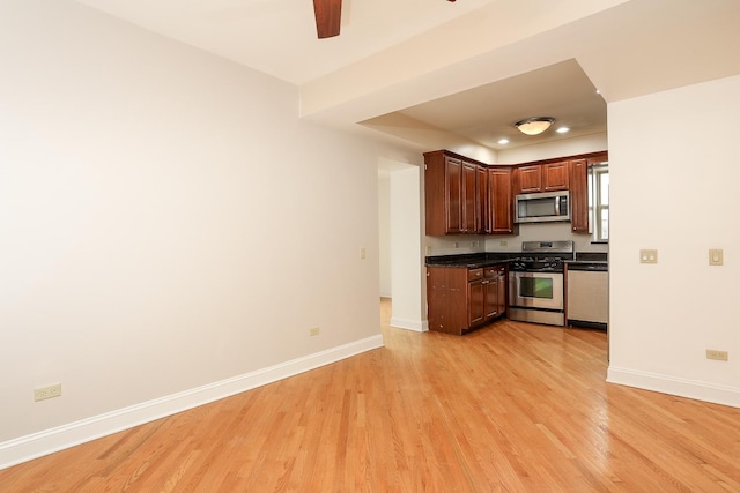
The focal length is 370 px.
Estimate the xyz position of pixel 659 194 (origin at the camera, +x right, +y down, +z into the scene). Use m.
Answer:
(2.34, -0.42, 3.03)

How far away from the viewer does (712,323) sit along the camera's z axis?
2820 mm

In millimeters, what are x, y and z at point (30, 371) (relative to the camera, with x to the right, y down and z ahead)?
(-1988, 731, 2195)

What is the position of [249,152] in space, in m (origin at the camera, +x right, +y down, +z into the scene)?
(-1.05, -0.81, 3.25)

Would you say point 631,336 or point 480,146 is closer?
point 631,336

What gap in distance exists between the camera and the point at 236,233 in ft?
10.4

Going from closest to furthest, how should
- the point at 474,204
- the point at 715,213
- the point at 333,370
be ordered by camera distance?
the point at 715,213, the point at 333,370, the point at 474,204

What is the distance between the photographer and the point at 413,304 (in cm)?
523

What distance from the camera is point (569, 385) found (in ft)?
10.3

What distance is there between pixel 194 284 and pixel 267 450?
137 cm

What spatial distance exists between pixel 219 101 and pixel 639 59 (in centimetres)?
307

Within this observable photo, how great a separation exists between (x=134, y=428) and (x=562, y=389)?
10.5 ft

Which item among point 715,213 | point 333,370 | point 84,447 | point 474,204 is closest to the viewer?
point 84,447

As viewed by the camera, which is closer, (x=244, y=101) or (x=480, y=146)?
(x=244, y=101)

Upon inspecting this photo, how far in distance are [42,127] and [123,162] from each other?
439mm

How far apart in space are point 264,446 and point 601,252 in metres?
5.41

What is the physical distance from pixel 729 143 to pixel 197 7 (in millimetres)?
3873

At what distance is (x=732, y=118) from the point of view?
2.75 metres

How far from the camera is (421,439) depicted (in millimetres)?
2301

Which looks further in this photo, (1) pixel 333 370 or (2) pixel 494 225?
(2) pixel 494 225

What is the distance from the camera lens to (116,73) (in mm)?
2521

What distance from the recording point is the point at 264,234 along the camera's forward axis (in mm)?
3355

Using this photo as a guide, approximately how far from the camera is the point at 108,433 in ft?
8.02
